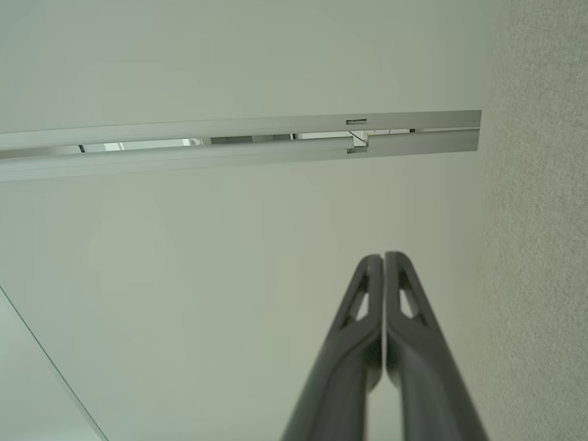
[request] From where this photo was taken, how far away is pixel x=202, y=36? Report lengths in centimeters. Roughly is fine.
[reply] 68 centimeters
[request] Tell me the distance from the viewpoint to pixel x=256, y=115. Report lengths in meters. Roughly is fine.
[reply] 0.73 meters
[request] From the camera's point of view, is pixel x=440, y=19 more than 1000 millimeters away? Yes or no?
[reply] no
